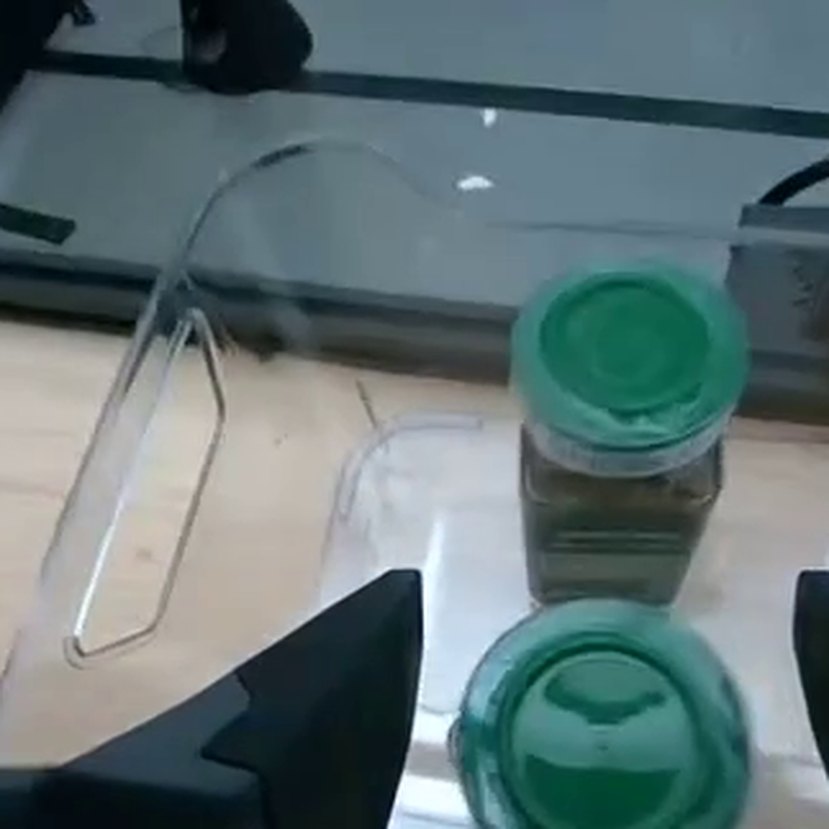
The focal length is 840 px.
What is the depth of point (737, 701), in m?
0.133
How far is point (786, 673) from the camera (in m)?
0.239
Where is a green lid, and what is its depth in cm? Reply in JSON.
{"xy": [604, 727], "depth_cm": 12.9}
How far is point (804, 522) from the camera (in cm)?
26.0
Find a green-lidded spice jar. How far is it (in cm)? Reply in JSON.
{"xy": [632, 337], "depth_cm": 16.2}
